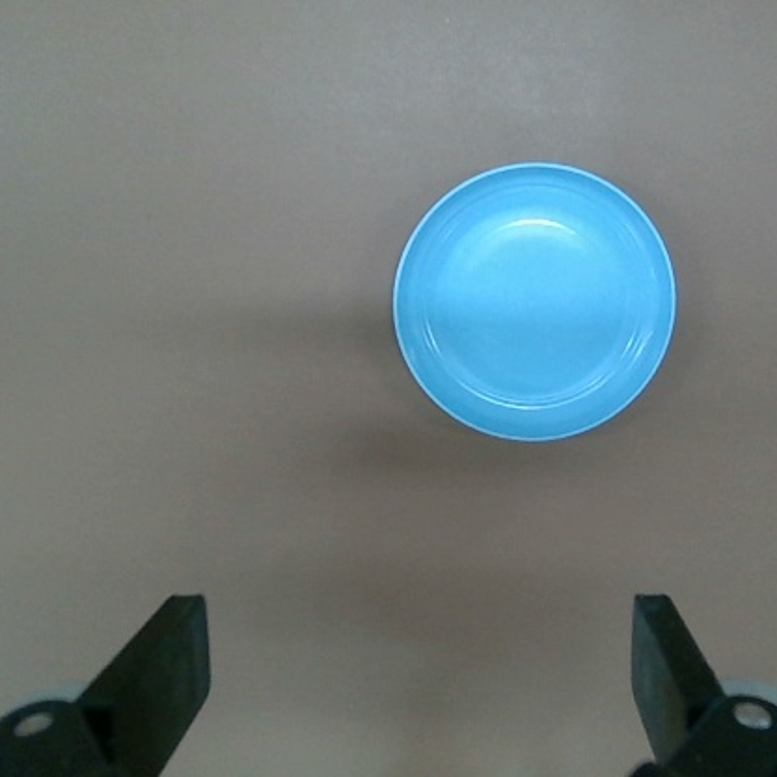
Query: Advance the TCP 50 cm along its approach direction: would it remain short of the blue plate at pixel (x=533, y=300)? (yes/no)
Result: No
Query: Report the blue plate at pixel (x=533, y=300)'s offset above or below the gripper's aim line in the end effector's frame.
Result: Up 5.7 cm
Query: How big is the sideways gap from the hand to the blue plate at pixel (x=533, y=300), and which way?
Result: Right 5.7 cm
